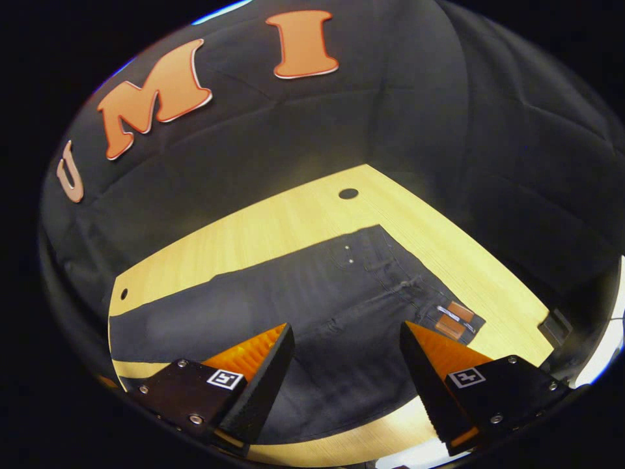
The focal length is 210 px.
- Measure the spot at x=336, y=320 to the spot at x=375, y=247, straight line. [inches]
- 6.7 inches
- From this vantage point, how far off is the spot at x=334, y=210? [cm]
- 49.3 centimetres
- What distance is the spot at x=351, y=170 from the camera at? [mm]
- 633 millimetres
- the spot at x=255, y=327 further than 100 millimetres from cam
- yes
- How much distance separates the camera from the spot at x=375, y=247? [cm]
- 36.7 centimetres
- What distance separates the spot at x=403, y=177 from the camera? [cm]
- 67.6 centimetres
